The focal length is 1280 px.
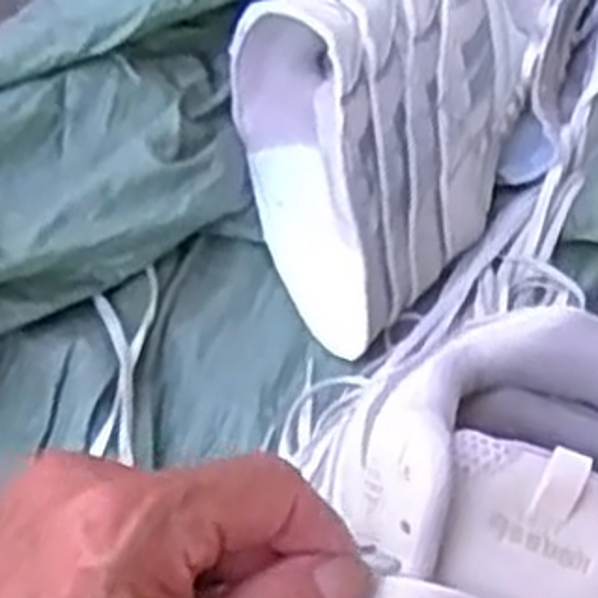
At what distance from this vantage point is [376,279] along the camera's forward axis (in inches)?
32.03

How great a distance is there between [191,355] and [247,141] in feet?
0.509

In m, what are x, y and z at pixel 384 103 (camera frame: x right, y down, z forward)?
(0.053, -0.121, 0.796)

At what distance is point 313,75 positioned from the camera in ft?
2.871

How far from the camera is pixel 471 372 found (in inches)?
14.64

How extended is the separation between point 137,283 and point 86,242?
5.6 centimetres

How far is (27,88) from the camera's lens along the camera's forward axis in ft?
2.994

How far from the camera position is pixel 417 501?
0.330 m

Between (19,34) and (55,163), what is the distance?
0.307ft

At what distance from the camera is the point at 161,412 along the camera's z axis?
0.838 m

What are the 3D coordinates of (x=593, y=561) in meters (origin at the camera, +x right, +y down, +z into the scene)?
(0.080, 0.072, 0.341)

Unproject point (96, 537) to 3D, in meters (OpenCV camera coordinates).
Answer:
(-0.043, 0.051, 0.277)

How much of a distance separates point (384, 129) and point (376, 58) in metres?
0.043

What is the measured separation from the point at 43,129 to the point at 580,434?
1.983 feet

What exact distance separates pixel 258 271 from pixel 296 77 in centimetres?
13.5

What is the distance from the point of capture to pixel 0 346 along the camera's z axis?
869 mm

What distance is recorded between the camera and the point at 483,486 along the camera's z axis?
1.124 feet

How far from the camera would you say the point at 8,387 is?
85.9cm
